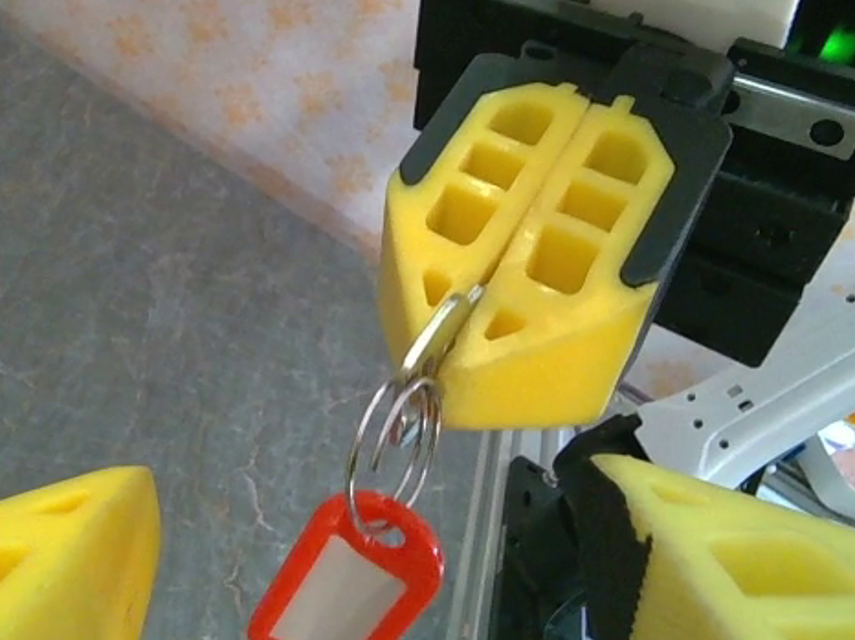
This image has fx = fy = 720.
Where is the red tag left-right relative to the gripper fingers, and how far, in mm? left by 4 millimeters
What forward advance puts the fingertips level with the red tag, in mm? 7 millimeters
